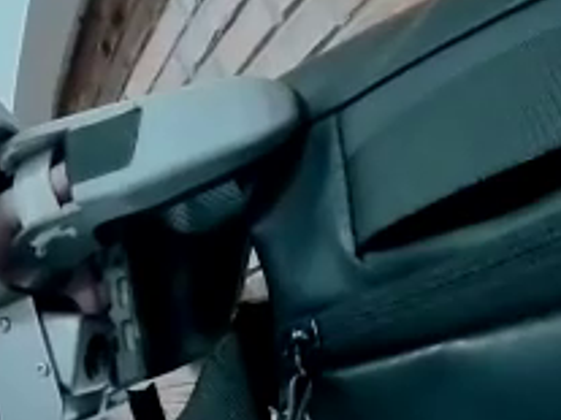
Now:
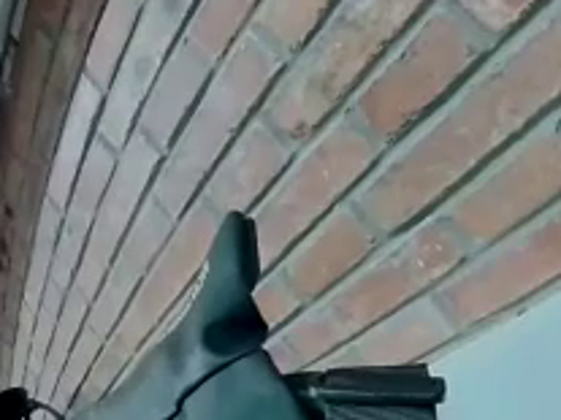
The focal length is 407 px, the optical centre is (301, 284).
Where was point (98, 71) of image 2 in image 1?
out of view
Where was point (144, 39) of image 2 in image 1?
out of view
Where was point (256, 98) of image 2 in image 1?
out of view
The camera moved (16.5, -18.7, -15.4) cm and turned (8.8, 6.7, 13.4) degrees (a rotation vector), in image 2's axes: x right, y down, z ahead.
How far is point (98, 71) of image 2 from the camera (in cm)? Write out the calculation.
Match in image 1: out of view, so can't triangulate
Estimated depth ~ 43.0 cm
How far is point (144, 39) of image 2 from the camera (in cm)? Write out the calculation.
Match in image 1: out of view, so can't triangulate
Estimated depth ~ 38.4 cm
